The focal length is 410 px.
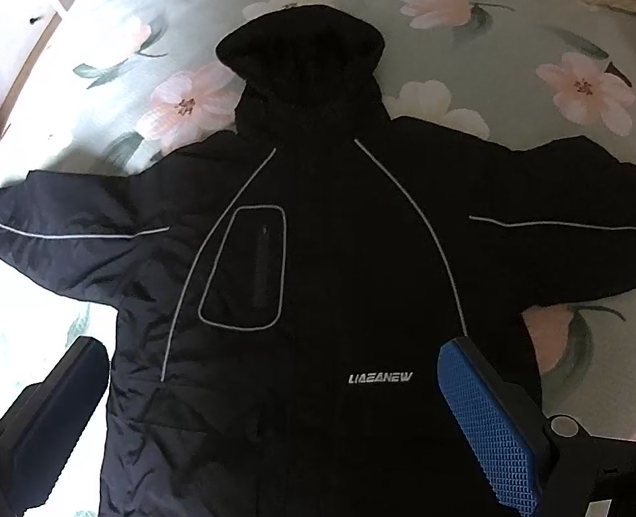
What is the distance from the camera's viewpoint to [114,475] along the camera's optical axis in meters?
0.453

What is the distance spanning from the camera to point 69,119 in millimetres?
730

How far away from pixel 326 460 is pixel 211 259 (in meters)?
0.306

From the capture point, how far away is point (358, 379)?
475 millimetres

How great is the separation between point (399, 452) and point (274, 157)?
43.9cm

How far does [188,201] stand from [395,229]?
0.983ft

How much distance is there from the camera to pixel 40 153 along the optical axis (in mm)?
708

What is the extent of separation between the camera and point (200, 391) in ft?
1.601

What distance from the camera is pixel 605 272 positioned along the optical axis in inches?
18.31

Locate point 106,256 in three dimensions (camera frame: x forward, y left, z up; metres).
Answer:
(0.546, 0.311, -0.001)

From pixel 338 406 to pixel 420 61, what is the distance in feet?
1.918

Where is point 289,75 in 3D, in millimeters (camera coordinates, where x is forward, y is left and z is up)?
(615, 42, 297)

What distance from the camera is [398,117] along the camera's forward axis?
23.27 inches

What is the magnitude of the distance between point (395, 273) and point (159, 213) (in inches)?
13.83

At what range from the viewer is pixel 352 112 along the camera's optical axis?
581 mm

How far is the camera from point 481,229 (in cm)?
51.3

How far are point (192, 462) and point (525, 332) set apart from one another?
449mm

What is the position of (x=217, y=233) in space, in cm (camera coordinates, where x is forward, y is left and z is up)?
(56.1, 14.0, 3.5)

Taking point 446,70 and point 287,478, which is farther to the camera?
point 446,70

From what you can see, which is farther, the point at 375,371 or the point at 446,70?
the point at 446,70
